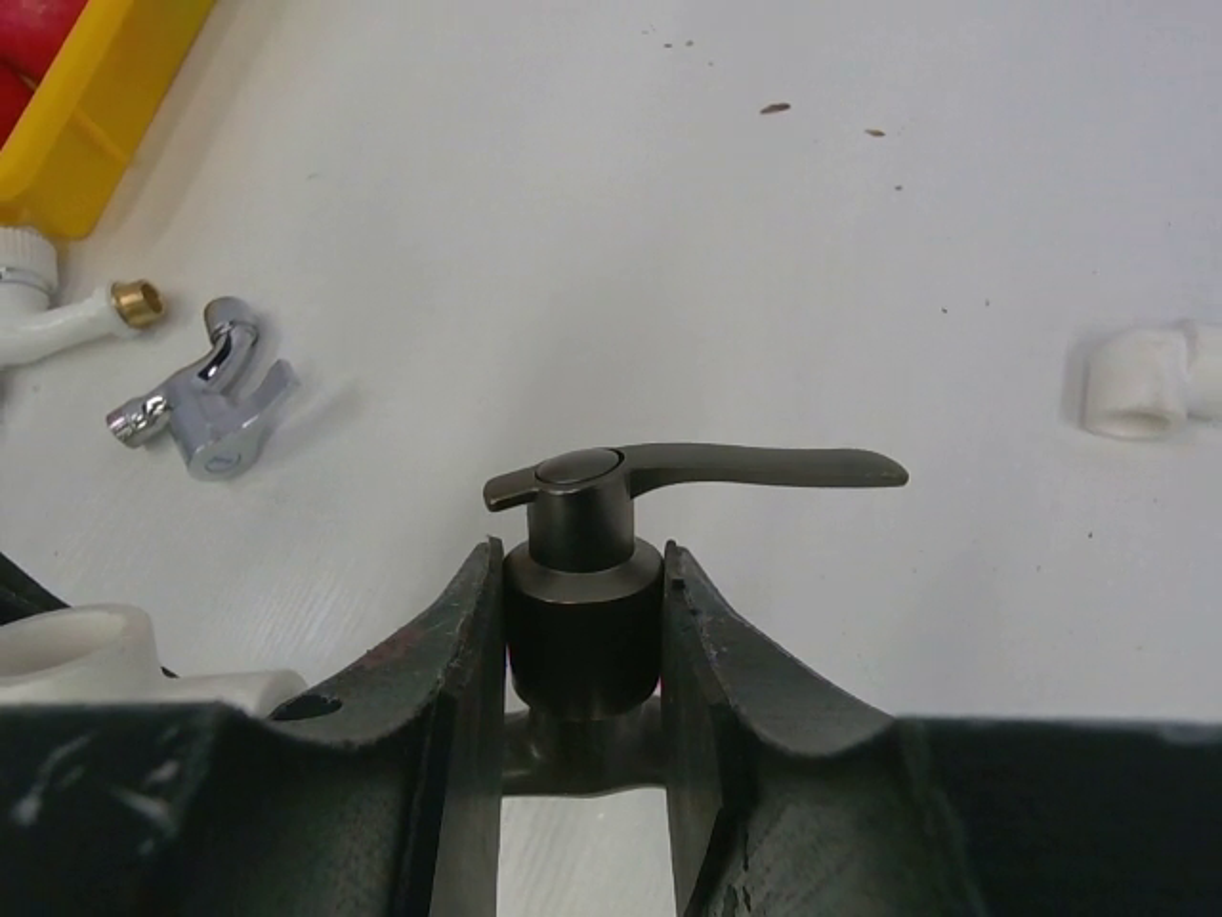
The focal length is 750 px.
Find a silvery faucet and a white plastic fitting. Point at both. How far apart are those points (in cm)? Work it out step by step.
Silvery faucet: at (218, 428), depth ≈ 33.0 cm
White plastic fitting: at (1152, 377), depth ≈ 28.8 cm
Offset across the image ≈ 38.5 cm
Depth offset = 33.0 - 28.8 = 4.2 cm
Straight-line distance = √(offset across the image² + depth offset²) = √(38.5² + 4.2²) = 38.7 cm
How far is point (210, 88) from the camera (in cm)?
43.3
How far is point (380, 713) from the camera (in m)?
0.072
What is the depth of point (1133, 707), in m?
0.280
